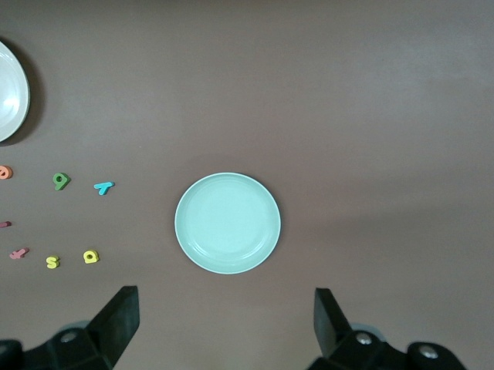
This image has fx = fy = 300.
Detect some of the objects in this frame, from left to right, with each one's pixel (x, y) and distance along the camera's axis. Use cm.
white plate: [14, 86]; 53.3 cm
yellow letter: [52, 261]; 59.1 cm
yellow letter: [91, 256]; 59.8 cm
turquoise plate: [227, 223]; 58.1 cm

